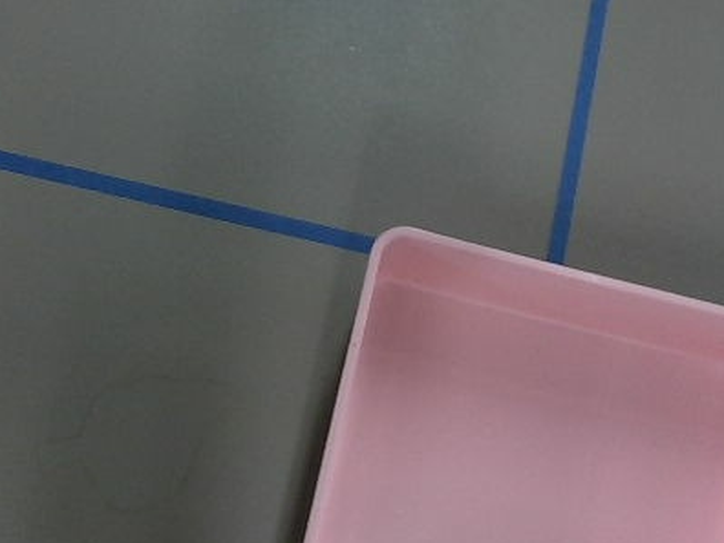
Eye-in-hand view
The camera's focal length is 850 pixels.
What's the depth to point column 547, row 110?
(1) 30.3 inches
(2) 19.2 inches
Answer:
(2) 19.2 inches
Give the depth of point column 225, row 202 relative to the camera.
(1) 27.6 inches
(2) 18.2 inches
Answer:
(2) 18.2 inches
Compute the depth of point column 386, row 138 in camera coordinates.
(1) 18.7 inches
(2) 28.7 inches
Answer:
(1) 18.7 inches
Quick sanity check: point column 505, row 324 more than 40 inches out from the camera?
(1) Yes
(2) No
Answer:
(2) No
